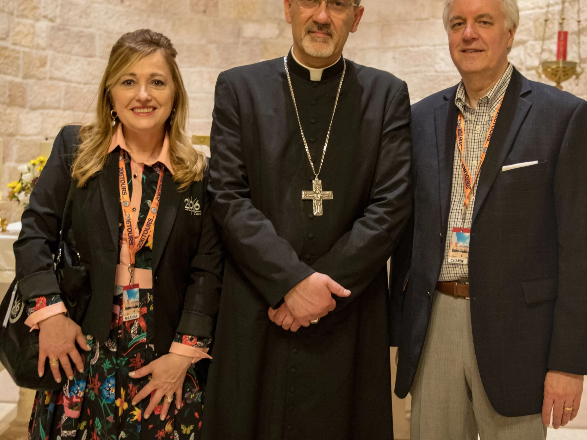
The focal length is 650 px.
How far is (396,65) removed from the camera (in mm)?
6738

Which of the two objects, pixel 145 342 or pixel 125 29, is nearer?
pixel 145 342

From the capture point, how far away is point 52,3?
615cm

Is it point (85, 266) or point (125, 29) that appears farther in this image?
point (125, 29)

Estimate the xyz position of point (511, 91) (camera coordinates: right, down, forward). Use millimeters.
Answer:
(689, -406, 2052)

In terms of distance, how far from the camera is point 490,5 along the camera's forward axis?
6.62 ft

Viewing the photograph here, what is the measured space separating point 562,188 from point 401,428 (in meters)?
1.59

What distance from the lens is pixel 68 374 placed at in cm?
201

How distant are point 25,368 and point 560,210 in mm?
1668

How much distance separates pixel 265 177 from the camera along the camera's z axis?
6.83ft

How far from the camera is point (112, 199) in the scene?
2.05m

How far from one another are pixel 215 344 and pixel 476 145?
3.42 feet

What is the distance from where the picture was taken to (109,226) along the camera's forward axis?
2022mm

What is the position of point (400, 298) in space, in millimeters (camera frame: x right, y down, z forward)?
(361, 264, 2210)

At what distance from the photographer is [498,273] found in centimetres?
193

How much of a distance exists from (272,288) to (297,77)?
74 centimetres

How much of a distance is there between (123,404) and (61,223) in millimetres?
608

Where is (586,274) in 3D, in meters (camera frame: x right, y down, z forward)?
(0.85, 0.16, 1.89)

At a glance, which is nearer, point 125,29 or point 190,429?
point 190,429

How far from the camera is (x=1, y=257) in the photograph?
10.2 feet

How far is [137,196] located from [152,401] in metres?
0.64
